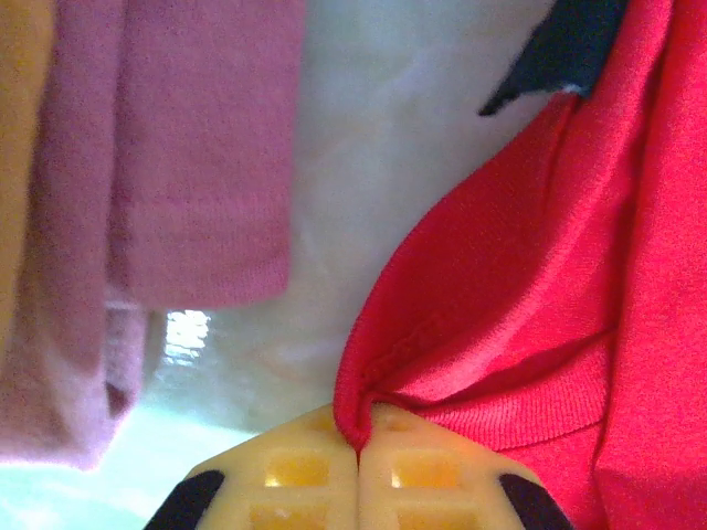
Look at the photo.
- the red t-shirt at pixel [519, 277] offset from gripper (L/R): 3 centimeters right.
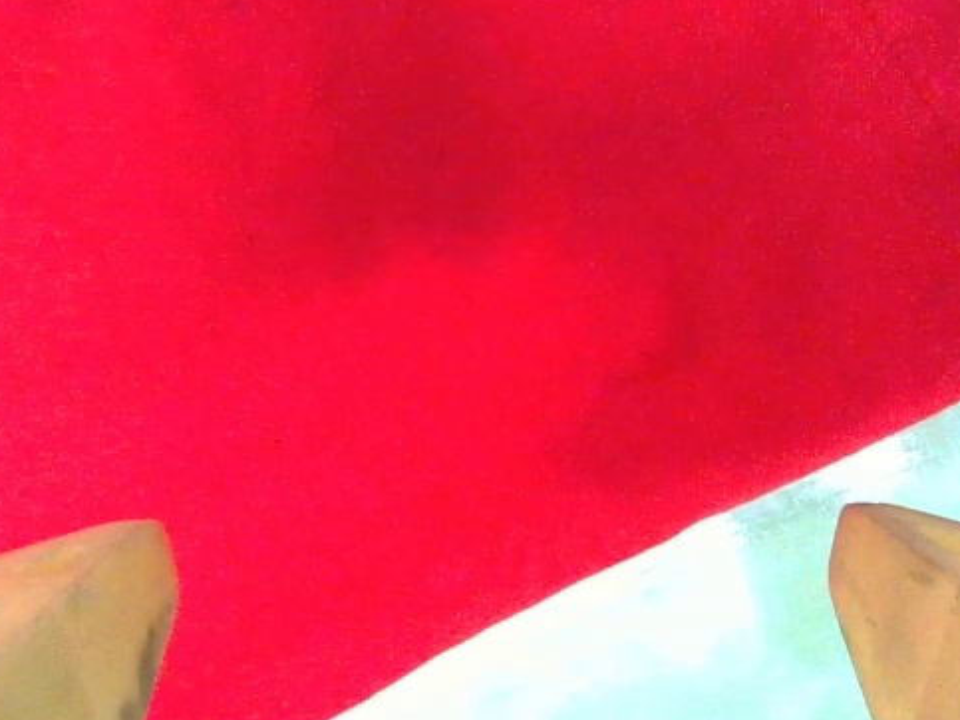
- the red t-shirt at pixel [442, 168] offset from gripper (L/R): 1 centimeter left.
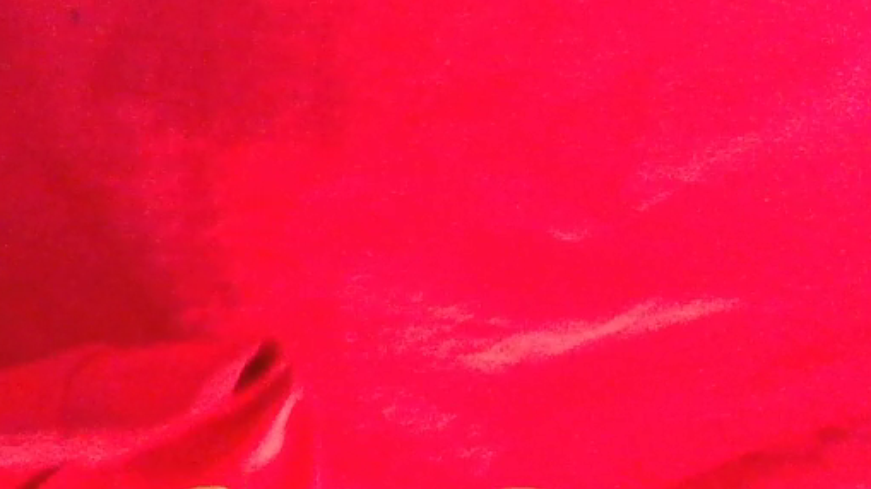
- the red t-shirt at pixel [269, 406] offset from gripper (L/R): 2 centimeters left.
